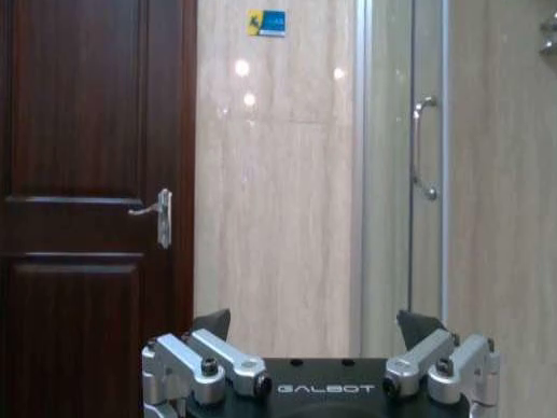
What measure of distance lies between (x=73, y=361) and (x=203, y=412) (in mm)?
1321

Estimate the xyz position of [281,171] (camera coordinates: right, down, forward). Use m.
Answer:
(0.011, -0.092, 1.143)

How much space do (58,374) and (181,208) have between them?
616 millimetres

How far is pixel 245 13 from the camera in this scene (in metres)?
1.138

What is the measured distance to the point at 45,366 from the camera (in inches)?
47.56

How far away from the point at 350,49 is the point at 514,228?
0.745 m

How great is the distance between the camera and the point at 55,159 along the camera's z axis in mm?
1199

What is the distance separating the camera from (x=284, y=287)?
114.4cm

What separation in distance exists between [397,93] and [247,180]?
519mm

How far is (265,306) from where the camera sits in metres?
1.140

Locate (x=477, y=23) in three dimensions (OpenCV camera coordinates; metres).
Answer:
(0.692, -0.485, 1.167)

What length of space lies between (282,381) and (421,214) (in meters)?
0.681

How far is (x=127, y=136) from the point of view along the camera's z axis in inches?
47.61

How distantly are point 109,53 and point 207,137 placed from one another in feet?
1.370

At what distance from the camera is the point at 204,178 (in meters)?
1.130

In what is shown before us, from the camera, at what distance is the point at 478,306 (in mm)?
1183

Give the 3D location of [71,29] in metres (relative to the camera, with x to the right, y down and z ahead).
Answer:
(-0.694, -0.453, 1.197)

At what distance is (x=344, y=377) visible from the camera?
0.132m
